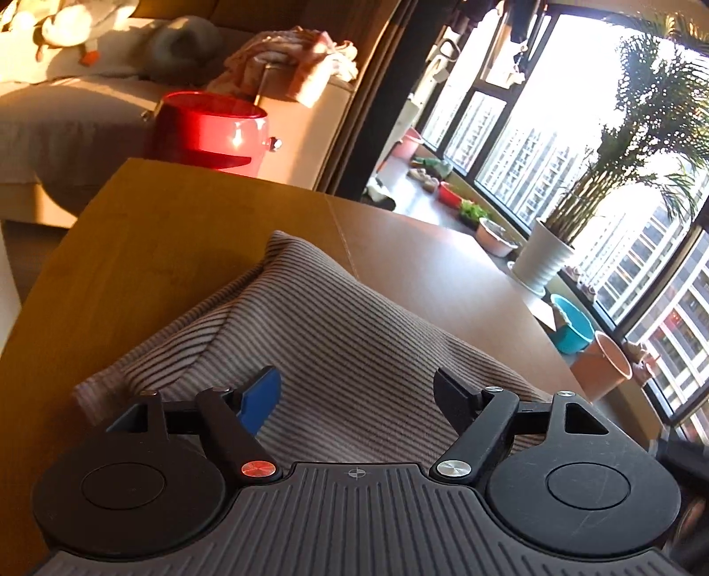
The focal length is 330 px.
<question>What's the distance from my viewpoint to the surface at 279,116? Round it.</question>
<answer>approximately 0.74 metres</answer>
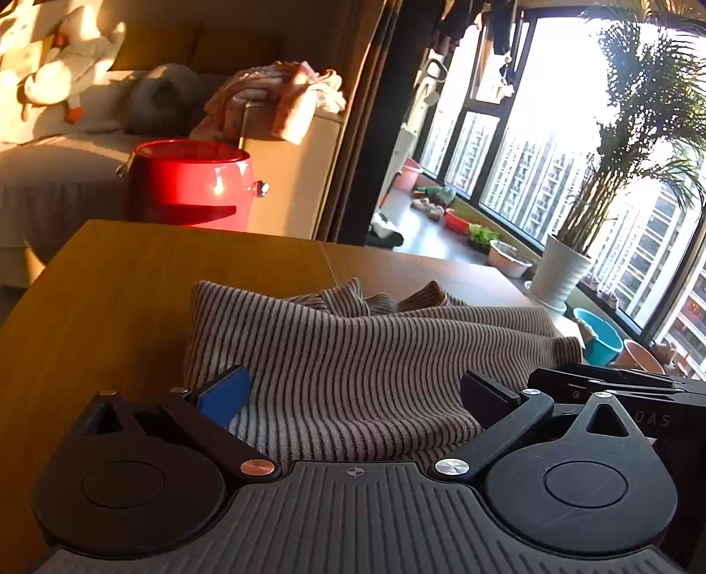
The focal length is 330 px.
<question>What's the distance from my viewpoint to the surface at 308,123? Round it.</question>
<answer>approximately 0.68 metres</answer>
